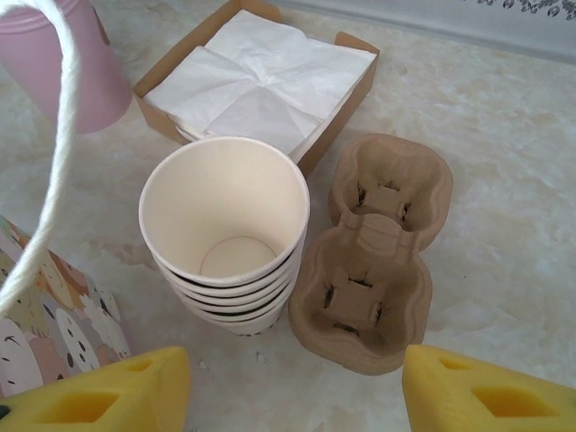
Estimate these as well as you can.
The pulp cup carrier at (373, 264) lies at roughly 32.4 cm from the camera.
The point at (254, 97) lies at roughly 42.7 cm from the camera.
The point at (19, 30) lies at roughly 34.7 cm from the camera.
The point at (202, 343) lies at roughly 35.0 cm from the camera.
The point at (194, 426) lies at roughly 31.9 cm from the camera.
